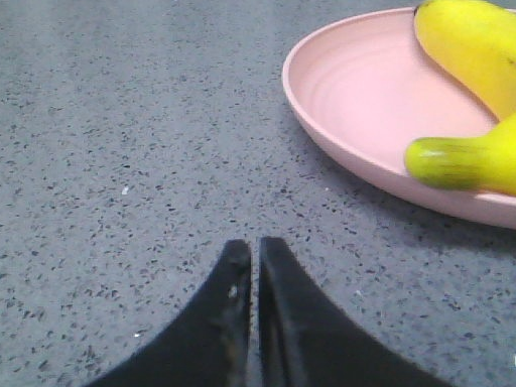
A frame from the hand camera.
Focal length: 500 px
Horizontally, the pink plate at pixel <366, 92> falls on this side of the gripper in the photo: right
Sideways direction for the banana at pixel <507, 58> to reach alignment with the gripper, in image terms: left.
